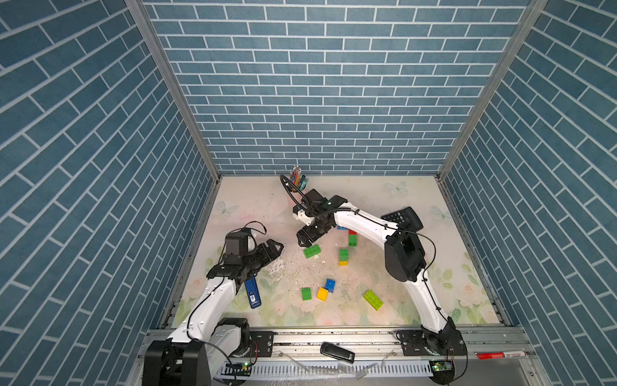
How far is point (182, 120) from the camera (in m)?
0.979
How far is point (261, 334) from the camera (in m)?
0.763
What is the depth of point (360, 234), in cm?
65.2
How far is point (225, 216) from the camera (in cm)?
107.3
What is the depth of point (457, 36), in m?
0.790
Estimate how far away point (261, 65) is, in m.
0.851
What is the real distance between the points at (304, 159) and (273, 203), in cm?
27.2
